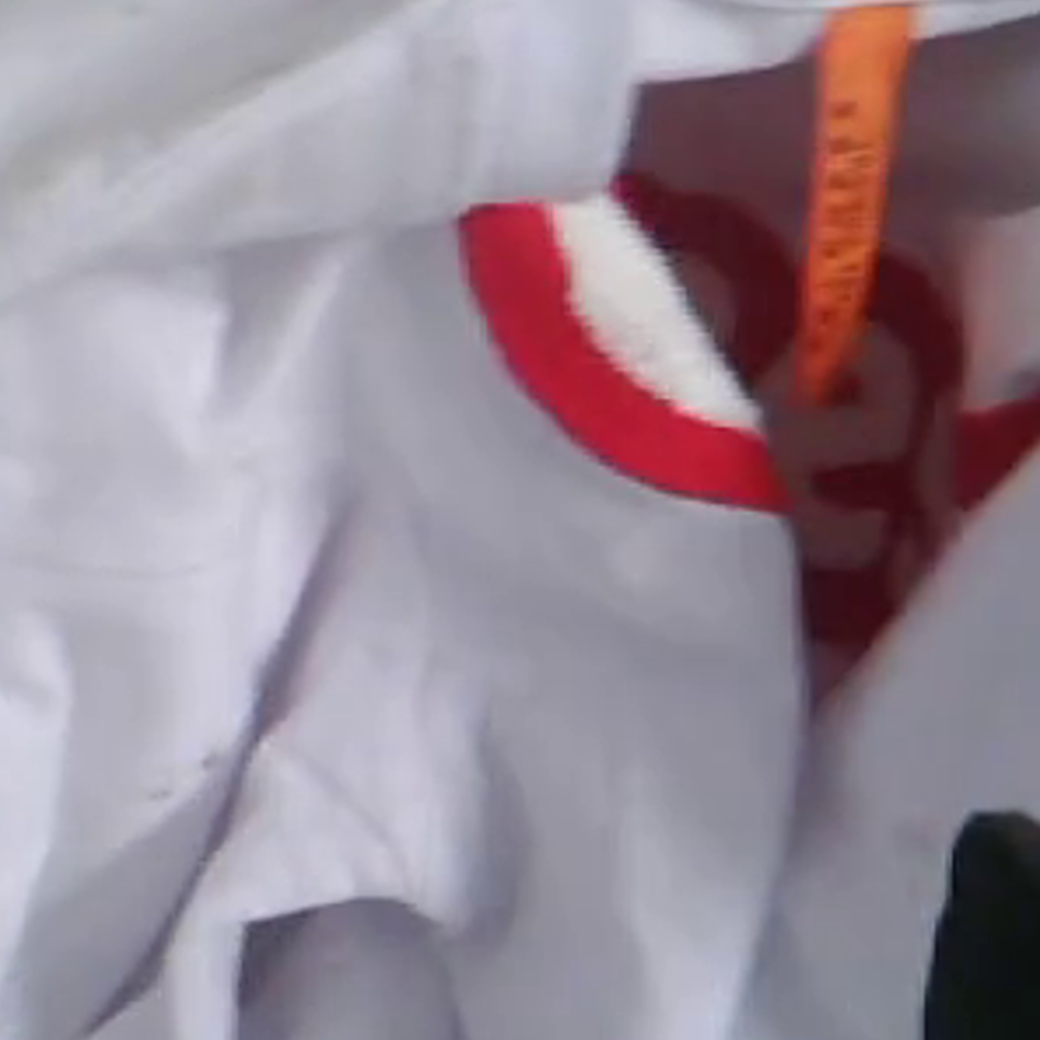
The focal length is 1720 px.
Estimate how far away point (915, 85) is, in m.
0.257
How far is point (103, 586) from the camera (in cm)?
23.4
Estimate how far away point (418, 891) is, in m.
0.250
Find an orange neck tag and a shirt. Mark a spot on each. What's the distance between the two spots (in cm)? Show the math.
Orange neck tag: pixel (842, 183), depth ≈ 23.8 cm
Shirt: pixel (243, 534), depth ≈ 24.6 cm
Difference in the image plane ≈ 9.6 cm
Depth difference = 24.6 - 23.8 = 0.8 cm
Straight-line distance = √(difference in the image plane² + depth difference²) = √(9.6² + 0.8²) = 9.6 cm
